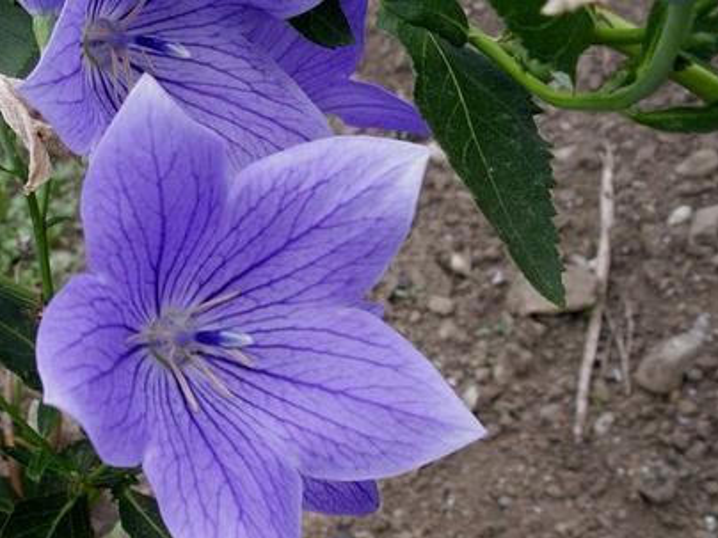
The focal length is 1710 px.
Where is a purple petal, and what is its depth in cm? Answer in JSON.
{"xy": [347, 395], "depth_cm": 20.0}
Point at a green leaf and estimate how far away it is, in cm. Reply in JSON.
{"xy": [493, 150], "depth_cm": 21.0}
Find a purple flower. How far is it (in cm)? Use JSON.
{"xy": [246, 338], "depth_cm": 21.0}
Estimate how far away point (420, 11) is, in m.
0.200
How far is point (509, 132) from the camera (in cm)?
21.0
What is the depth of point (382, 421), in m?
0.197
